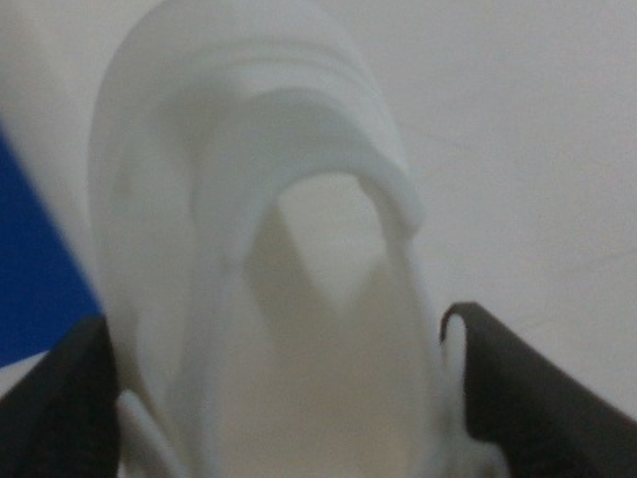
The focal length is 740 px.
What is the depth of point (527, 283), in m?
0.210
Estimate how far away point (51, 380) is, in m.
0.096
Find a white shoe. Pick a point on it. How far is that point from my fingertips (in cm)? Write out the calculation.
Where the fingertips would meet: pixel (286, 377), depth ≈ 11.9 cm
White shoe: pixel (289, 377), depth ≈ 16.4 cm
Forward = object depth − fingertip depth = 16.4 − 11.9 = 4.5 cm
Right of the fingertips ≈ 0.2 cm
Down from the fingertips ≈ 1.2 cm
Straight-line distance = √(forward² + right² + down²) = √(4.5² + 0.2² + 1.2²) = 4.7 cm
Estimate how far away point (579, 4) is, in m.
0.186
